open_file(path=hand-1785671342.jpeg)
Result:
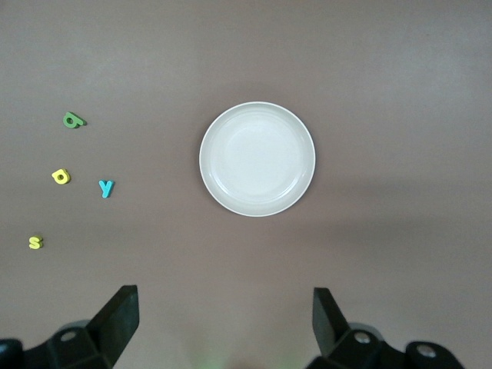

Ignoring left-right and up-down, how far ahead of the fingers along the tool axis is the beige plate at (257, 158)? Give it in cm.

~37.5 centimeters.

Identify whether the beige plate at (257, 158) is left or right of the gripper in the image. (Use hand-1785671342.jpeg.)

Right.

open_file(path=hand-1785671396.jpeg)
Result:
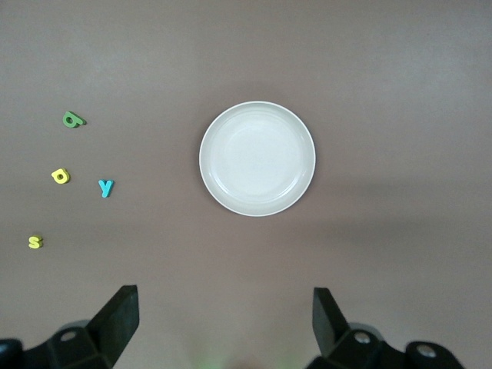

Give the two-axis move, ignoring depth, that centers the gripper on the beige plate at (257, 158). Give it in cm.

Right by 3.1 centimeters / up by 6.5 centimeters.

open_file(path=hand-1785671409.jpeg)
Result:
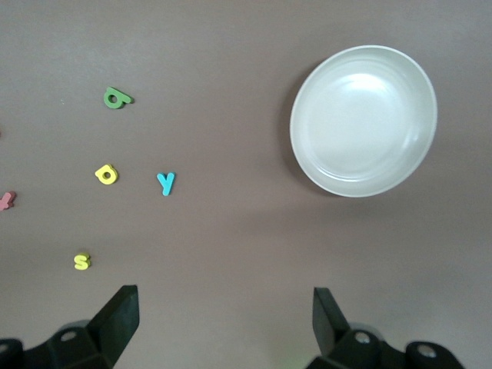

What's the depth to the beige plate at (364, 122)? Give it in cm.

~41.3 centimeters.

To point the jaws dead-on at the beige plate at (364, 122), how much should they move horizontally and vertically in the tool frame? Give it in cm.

Right by 17.5 centimeters / up by 11.9 centimeters.

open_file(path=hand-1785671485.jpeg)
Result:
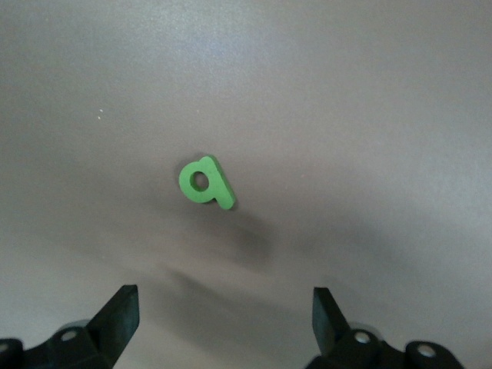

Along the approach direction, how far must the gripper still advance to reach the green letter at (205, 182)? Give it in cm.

~1.7 centimeters.

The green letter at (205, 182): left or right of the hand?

Left.

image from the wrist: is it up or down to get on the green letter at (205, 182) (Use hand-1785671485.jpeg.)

Up.

